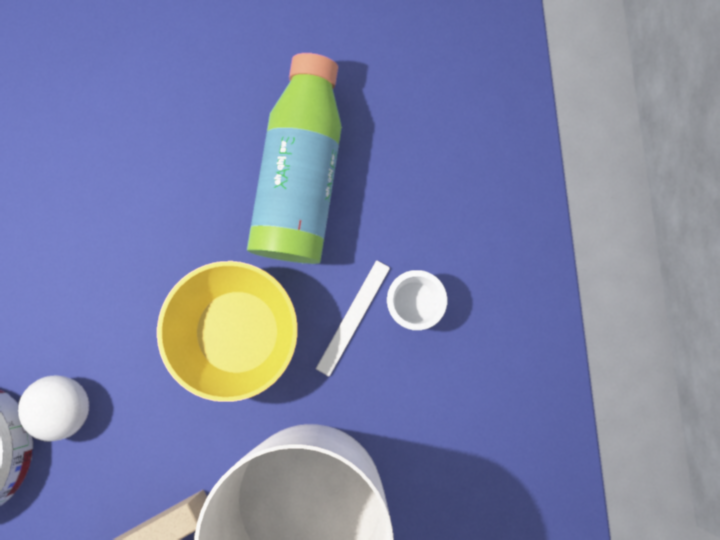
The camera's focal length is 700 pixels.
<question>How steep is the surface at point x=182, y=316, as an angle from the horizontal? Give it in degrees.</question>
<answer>65</answer>
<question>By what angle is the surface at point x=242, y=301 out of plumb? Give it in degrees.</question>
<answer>90</answer>
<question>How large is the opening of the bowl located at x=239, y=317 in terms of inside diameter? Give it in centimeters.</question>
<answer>7.9</answer>
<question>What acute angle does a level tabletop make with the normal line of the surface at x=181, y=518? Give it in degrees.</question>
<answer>90</answer>
